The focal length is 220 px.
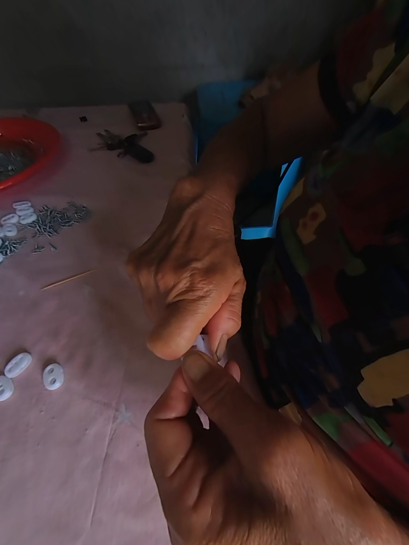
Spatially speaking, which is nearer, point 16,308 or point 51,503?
point 51,503

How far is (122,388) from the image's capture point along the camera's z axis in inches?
7.78

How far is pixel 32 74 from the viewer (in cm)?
65.7

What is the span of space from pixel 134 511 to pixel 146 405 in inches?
2.49

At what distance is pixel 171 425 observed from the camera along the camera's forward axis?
0.114m

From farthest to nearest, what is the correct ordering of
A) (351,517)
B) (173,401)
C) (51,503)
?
(51,503)
(173,401)
(351,517)

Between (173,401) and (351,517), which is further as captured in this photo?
(173,401)

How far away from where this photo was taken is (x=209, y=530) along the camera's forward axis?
0.087 metres

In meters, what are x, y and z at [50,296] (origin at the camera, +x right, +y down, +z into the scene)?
(-0.172, 0.027, 0.247)

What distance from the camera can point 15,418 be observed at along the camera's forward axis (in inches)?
7.31

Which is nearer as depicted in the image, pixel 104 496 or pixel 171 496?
pixel 171 496

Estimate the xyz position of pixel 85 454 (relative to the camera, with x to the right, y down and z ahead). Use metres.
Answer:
(-0.092, 0.141, 0.172)

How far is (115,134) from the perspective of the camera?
453 millimetres

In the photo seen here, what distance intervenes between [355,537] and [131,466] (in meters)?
0.152

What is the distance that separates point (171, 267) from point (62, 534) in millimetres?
194

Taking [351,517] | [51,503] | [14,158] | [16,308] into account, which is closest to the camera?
[351,517]

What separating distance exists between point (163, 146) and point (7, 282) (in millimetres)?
346

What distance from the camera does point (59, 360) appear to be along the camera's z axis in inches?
8.26

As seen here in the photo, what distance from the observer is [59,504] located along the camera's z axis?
157 mm

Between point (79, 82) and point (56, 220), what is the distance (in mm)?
694

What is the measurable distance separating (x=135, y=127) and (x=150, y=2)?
41.0cm

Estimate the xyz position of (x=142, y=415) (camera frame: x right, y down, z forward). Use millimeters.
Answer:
(-52, 120, 186)

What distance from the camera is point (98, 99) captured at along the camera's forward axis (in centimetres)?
82.1
